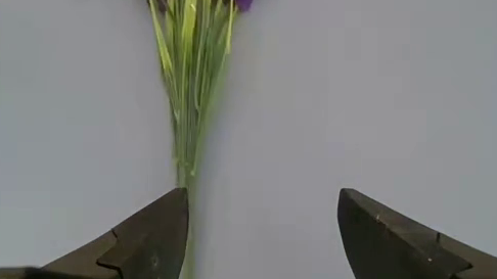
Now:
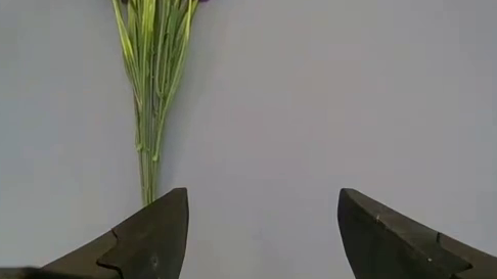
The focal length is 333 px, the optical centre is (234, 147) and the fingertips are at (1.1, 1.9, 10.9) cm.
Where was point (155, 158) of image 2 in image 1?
[192, 173]
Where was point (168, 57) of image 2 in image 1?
[207, 70]
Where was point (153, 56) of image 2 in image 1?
[192, 68]
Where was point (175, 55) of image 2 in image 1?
[214, 68]
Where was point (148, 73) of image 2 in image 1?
[187, 85]
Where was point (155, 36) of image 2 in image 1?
[195, 47]
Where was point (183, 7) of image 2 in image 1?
[223, 17]
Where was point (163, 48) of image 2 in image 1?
[202, 61]
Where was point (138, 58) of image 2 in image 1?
[177, 70]
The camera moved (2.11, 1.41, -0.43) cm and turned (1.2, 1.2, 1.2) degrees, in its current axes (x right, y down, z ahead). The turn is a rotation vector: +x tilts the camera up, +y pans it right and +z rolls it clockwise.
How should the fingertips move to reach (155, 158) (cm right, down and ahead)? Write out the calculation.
In image 1: (192, 173)
Lens distortion: small
With the camera's turn undone = (192, 173) rotated by (-1.2, -1.2, -1.2) degrees = (185, 181)
Disparity in x = 185 - 155 = 30 px
Pixels from centre = 185 - 234 = -49 px
Depth = (focal length × move right - pixels from centre × move ahead) / disparity = (333 × 2.11 - (-49) × (-0.43)) / 30 = (702.63 - 21.07) / 30 = 681.56 / 30 = 22.7 cm
Right of the camera = (x - centre x) × depth / focal length = (155 - 234) × 22.7 / 333 = -5.4 cm
Down from the camera = (y - centre y) × depth / focal length = (158 - 147) × 22.7 / 333 = 0.7 cm
Offset = (right, down, depth) - fingertips = (-5.4, 0.7, 22.7) - (1.1, 1.9, 10.9) = (-6.5, -1.2, 11.8) cm
Between the fingers? no
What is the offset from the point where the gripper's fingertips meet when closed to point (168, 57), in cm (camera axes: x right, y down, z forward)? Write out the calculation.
In image 1: (207, 70)
Lens distortion: small
With the camera's turn undone = (207, 70) rotated by (-1.2, -1.2, -1.2) degrees = (199, 78)
Disparity in x = 199 - 168 = 31 px
Pixels from centre = 199 - 234 = -35 px
Depth = (focal length × move right - pixels from centre × move ahead) / disparity = (333 × 2.11 - (-35) × (-0.43)) / 31 = (702.63 - 15.05) / 31 = 687.58 / 31 = 22.2 cm
Right of the camera = (x - centre x) × depth / focal length = (168 - 234) × 22.2 / 333 = -4.4 cm
Down from the camera = (y - centre y) × depth / focal length = (57 - 147) × 22.2 / 333 = -6.0 cm
Offset = (right, down, depth) - fingertips = (-4.4, -6.0, 22.2) - (1.1, 1.9, 10.9) = (-5.5, -7.9, 11.3) cm
Between the fingers? no
